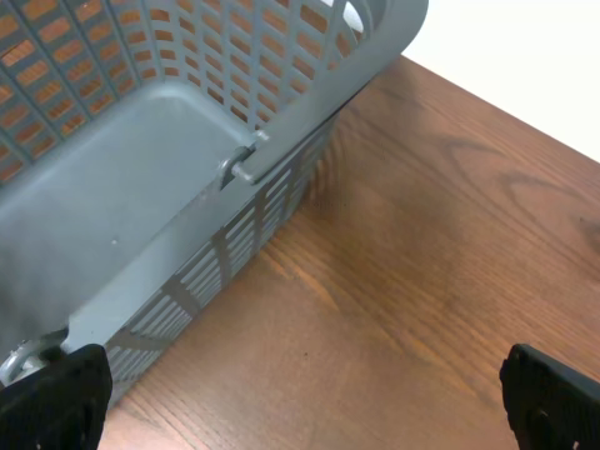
What depth does the camera see pixel 463,21 at? I need it in cm. Number only.

48.6

Tell me the distance between the camera and pixel 294,344. I need it in cm. Number only.

40.7

quick check: pixel 155,105 or pixel 243,424 closer to cam?

pixel 243,424

how far away is pixel 259,406 from the camera in this shot
I need it in cm. Number only.

38.3

Straight-line distance, pixel 243,424 to pixel 294,344? I need it in cm. Number only.

8.7

